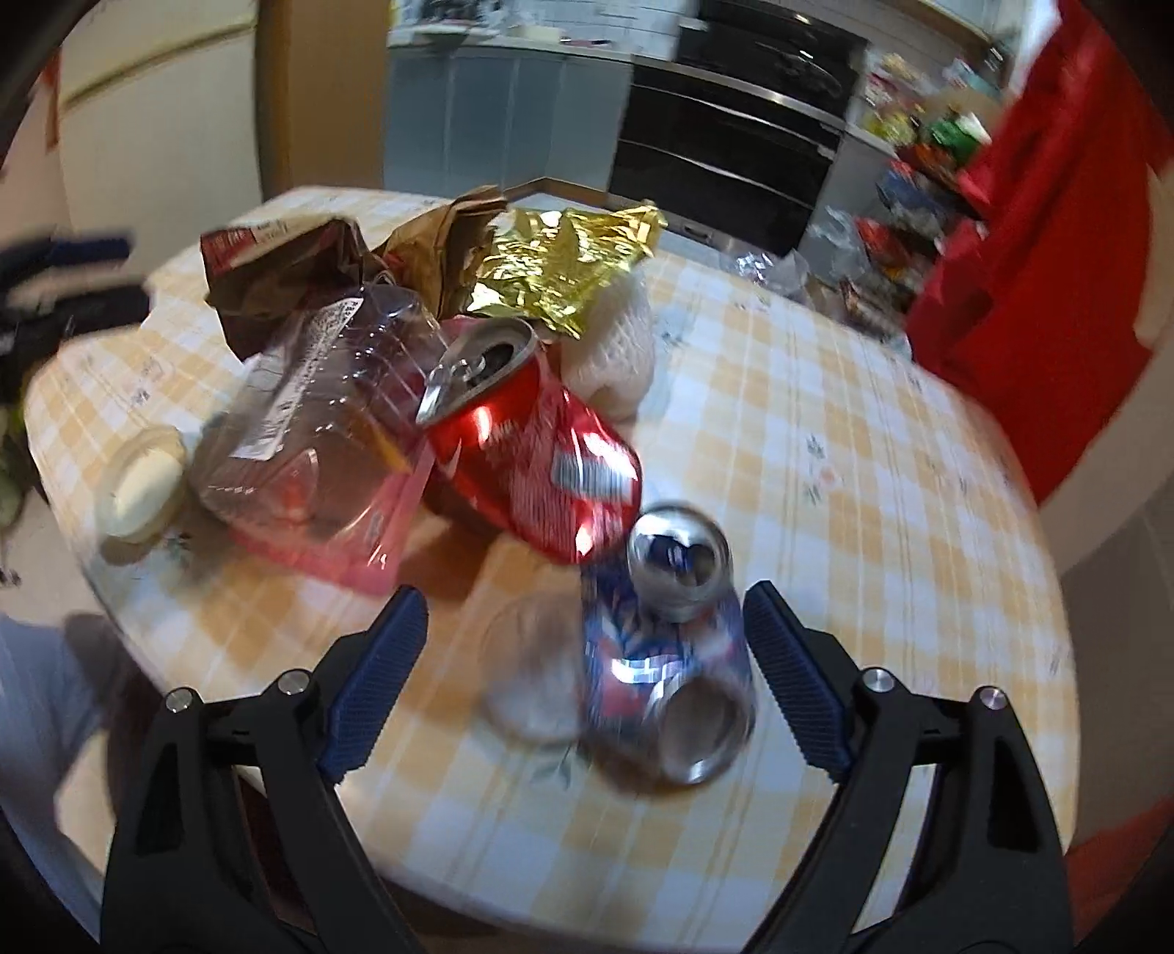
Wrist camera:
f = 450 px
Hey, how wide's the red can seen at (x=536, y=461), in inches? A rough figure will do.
Approximately 4 inches
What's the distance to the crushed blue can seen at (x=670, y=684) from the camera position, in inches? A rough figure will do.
Approximately 7 inches
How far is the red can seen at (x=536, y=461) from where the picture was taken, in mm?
Approximately 153 millimeters
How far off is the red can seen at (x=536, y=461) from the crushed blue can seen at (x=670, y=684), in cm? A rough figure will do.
Approximately 10 centimeters
